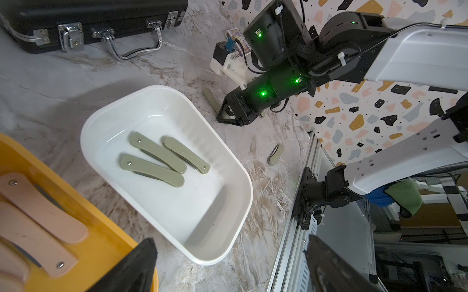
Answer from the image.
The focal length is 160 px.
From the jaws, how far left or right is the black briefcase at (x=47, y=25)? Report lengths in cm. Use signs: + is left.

+22.2

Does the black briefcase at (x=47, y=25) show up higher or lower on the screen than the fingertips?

higher

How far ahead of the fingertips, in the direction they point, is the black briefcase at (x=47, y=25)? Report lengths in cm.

18.1

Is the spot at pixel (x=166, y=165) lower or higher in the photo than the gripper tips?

higher

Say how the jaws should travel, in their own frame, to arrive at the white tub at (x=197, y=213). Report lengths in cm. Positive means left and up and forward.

+5.9, -13.3, +14.9

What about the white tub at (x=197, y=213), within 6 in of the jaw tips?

no

